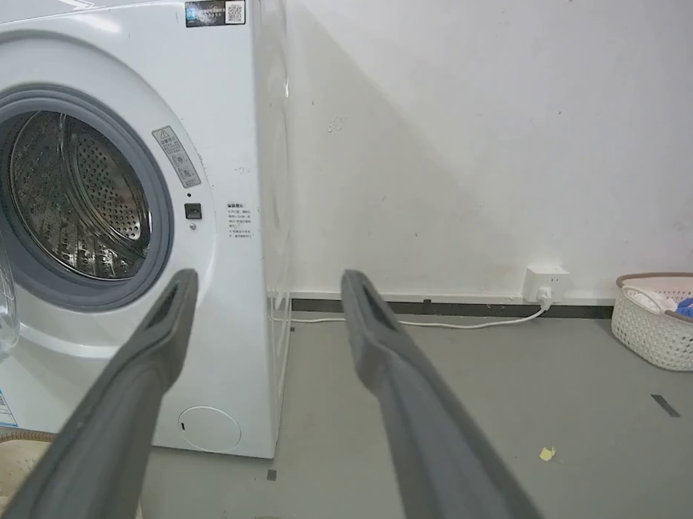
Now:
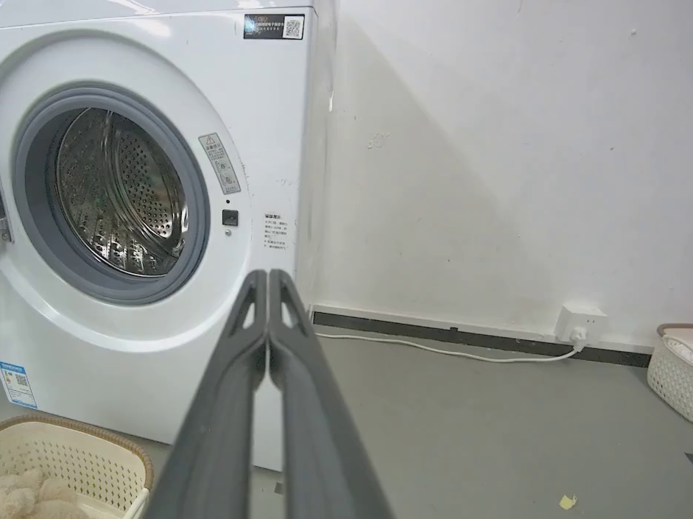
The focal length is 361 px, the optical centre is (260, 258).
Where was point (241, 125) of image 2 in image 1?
[194, 116]
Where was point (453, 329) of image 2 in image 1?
[426, 301]
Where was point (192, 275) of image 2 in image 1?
[161, 273]
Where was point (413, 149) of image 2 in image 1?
[372, 129]
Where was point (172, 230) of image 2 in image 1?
[141, 232]
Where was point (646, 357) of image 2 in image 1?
[608, 309]
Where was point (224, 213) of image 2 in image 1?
[187, 206]
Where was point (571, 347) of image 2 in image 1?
[538, 306]
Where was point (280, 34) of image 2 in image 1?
[223, 20]
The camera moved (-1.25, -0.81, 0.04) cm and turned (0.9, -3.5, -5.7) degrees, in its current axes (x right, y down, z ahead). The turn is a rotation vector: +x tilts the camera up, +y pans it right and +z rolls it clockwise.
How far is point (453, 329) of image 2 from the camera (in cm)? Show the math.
In image 1: (426, 301)
Lens distortion: small
With the camera's turn undone = (426, 301) rotated by (-0.9, 3.5, 5.7) degrees = (448, 326)
Shift in x = 448 − 453 = -5 px, too small to triangulate
Estimated depth ≈ 99.4 cm
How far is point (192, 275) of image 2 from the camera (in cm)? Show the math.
In image 1: (161, 273)
Lens distortion: small
With the camera's turn undone = (161, 273) rotated by (-0.9, 3.5, 5.7) degrees = (183, 270)
Shift in x = 183 − 192 = -9 px, too small to triangulate
Estimated depth ≈ 55.1 cm
